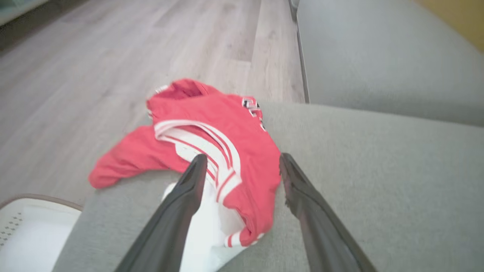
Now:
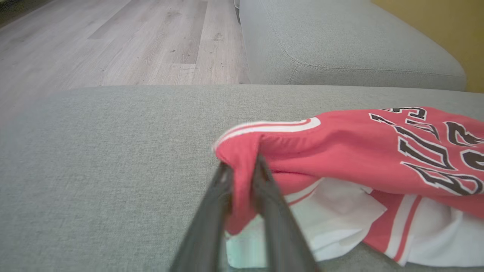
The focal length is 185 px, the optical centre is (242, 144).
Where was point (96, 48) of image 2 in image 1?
[161, 36]
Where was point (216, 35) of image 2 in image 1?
[271, 33]
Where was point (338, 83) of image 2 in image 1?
[403, 110]
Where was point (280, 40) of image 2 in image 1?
[351, 60]
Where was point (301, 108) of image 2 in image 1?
[382, 140]
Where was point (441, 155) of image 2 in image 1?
out of view
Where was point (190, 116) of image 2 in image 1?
[297, 137]
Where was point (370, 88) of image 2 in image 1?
[439, 125]
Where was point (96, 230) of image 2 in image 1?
hidden
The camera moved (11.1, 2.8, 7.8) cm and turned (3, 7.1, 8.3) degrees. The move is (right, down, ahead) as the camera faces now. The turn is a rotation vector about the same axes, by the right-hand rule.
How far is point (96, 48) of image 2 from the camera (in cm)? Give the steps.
In image 1: (161, 36)
Lens distortion: too large to triangulate
Depth: about 107.9 cm
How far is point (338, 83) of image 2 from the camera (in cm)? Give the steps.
In image 1: (403, 110)
Lens distortion: too large to triangulate
Depth: about 43.1 cm
